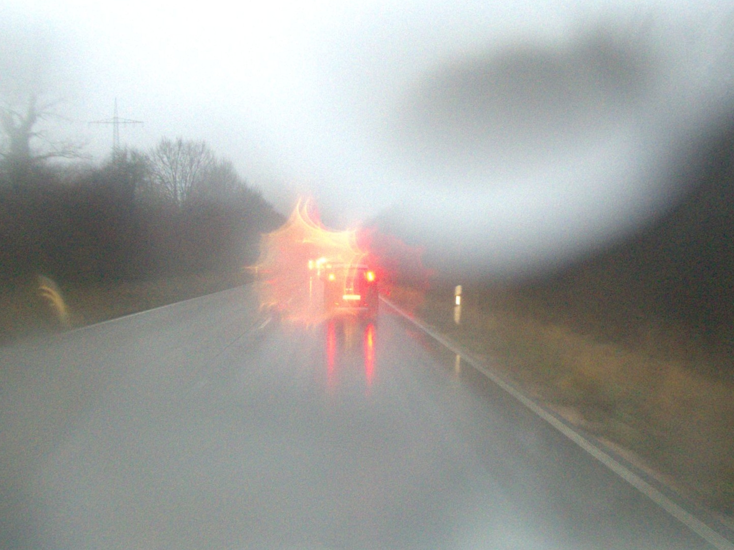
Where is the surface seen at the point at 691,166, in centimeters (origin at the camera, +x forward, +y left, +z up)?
(2165, -848, 272)

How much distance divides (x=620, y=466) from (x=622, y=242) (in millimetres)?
17963

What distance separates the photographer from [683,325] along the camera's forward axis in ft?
58.2

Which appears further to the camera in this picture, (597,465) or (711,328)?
(711,328)

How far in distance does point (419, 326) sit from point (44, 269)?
1479 centimetres

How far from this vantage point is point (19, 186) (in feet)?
84.8

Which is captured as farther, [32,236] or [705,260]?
[32,236]

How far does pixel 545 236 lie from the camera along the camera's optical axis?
30249 mm

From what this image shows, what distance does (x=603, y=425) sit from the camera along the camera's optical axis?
7.94 meters

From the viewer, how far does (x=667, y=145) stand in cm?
2138

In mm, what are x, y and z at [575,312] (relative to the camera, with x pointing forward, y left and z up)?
(23593, -5932, -1014)

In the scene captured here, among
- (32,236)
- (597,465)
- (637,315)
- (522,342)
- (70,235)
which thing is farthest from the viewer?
(70,235)

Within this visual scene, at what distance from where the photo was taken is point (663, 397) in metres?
8.49

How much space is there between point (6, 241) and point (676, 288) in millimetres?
19017

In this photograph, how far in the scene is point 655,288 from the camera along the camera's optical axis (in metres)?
18.6

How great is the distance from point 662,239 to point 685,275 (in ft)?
3.08

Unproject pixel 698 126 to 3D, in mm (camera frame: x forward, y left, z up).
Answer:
(20937, -8391, 3601)

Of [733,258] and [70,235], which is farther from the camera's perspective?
[70,235]

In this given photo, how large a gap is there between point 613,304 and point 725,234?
20.9ft

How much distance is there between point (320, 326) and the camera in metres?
23.8

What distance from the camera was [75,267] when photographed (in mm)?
29926

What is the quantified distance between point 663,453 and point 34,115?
102ft

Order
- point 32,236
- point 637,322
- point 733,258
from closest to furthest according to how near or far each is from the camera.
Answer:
point 733,258 < point 637,322 < point 32,236
